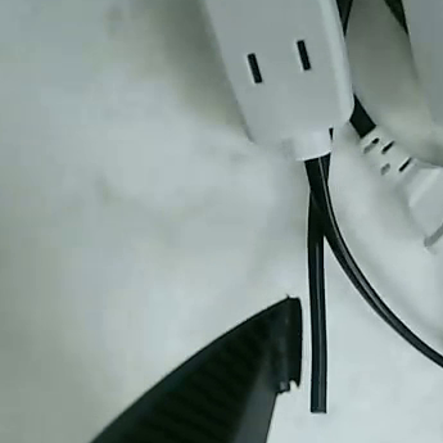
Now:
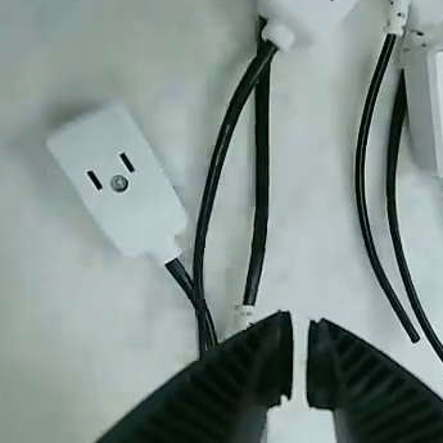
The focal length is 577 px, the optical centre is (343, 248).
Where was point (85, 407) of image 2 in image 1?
[96, 382]
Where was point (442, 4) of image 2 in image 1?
out of view
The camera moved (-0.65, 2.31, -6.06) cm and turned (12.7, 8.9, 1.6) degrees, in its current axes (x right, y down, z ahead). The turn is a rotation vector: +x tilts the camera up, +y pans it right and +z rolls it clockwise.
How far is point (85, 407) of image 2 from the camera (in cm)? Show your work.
Match in image 1: (96, 382)
Lens distortion: small
Without the rotation = (96, 382) rotated by (-12.7, -8.9, -1.6) degrees = (-41, 556)
Disparity in y = 556 - 407 = 149 px
Pixels from centre = 556 - 248 = 308 px
Depth = (focal length * move down - pixels from centre * move ahead) / disparity = (577 * 2.31 - 308 * (-6.06)) / 149 = (1332.87 - (-1866.48)) / 149 = 3199.35 / 149 = 21.5 cm
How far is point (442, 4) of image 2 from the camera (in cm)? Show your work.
Match in image 1: out of view, so can't triangulate
Depth: about 22.2 cm
